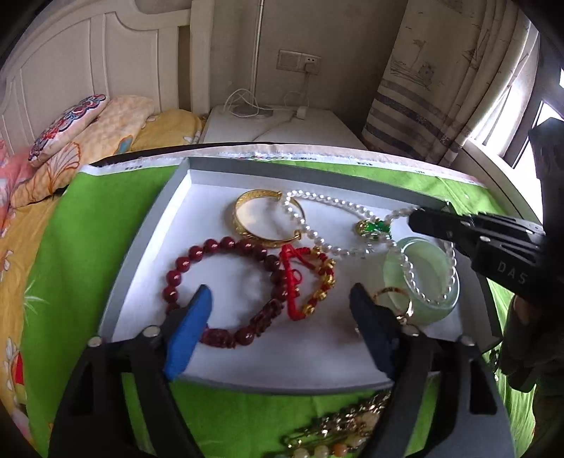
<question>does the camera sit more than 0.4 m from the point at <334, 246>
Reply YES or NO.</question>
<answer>NO</answer>
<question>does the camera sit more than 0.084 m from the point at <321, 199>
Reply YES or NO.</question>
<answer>YES</answer>
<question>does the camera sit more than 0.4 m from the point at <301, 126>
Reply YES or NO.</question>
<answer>YES</answer>
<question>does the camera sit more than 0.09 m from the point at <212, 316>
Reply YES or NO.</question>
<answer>YES</answer>
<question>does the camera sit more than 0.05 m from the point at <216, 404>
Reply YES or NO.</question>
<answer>YES</answer>
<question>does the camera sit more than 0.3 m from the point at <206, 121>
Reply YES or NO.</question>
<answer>YES</answer>
